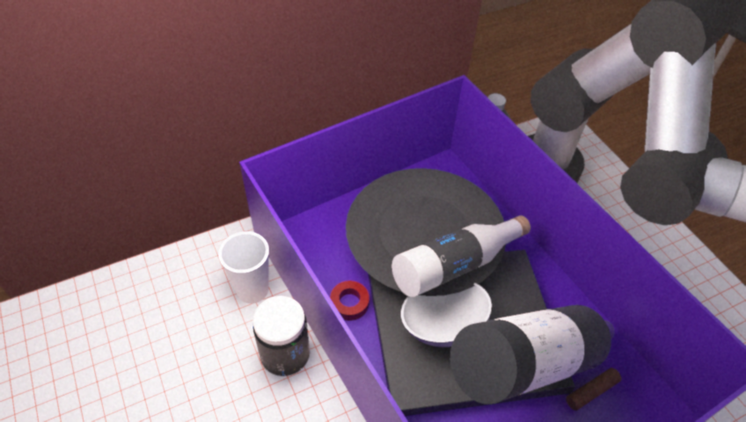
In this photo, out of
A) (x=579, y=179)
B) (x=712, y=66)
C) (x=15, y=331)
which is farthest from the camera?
(x=579, y=179)

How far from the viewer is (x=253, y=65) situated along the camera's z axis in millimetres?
1252

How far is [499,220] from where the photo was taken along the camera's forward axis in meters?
0.961

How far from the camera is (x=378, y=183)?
3.294 ft

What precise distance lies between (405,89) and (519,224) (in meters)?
0.680

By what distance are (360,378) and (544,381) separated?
218 millimetres

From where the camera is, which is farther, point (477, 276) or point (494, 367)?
point (477, 276)

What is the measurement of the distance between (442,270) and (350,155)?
0.915 feet

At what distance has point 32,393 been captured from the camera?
0.838m

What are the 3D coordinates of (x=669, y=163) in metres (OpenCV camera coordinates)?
(0.371, -0.059, 0.768)

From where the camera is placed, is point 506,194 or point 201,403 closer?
point 201,403

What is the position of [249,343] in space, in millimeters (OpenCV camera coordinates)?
(-180, 192, 894)

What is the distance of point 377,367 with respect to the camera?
0.873 meters

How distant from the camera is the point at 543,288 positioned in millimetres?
963

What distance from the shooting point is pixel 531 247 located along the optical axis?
101.2cm

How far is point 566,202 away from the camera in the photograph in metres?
0.908

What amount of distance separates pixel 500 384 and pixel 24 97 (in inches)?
37.08
